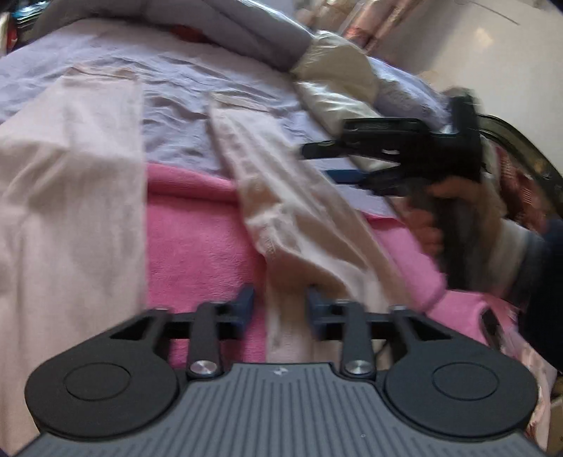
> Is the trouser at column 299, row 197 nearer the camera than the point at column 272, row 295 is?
No
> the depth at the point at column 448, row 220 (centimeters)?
Around 19.5 cm
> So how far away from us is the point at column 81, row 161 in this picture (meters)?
Around 0.134 m
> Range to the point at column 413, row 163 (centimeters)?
Around 20.3 cm
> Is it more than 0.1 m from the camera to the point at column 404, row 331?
No
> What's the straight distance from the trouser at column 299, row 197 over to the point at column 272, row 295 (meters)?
Around 0.094 m
